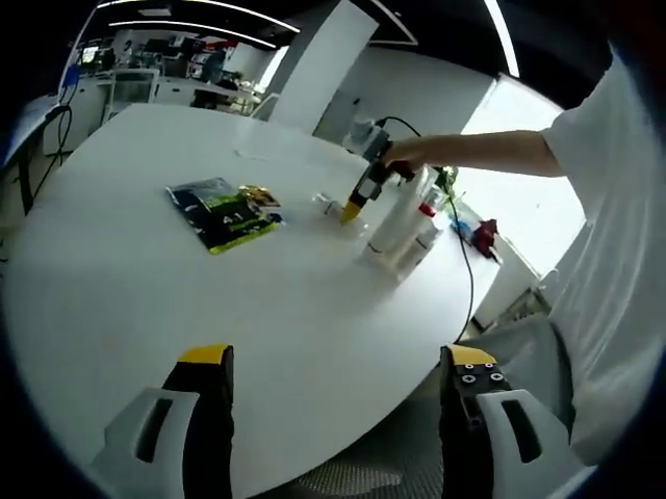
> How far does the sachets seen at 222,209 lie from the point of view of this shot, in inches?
around 11.3 inches
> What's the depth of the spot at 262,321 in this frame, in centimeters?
around 19.7 centimeters
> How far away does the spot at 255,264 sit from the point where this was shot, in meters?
around 0.249 meters
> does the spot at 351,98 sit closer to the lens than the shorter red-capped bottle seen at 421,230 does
no
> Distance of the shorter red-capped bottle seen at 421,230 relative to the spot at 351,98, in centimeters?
around 363.6 centimeters
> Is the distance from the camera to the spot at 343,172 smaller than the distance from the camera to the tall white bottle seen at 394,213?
no
